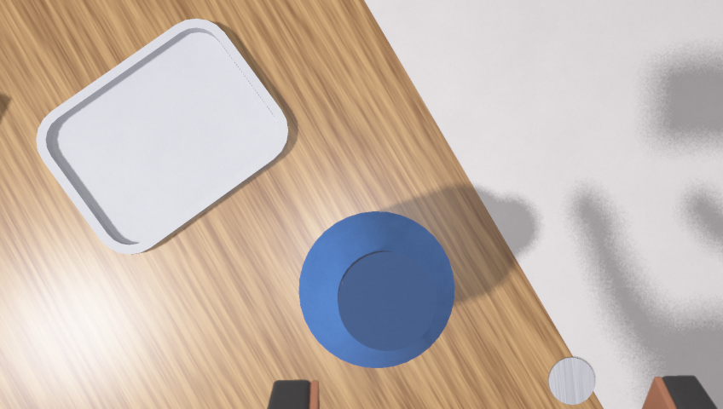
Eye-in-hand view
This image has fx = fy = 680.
> How far from the tips of my gripper is the coin?
28.5 centimeters.
> How far from the tips of my gripper is the bottle?
10.8 centimeters.
> How far from the tips of my gripper is the tray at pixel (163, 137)?
29.2 centimeters.
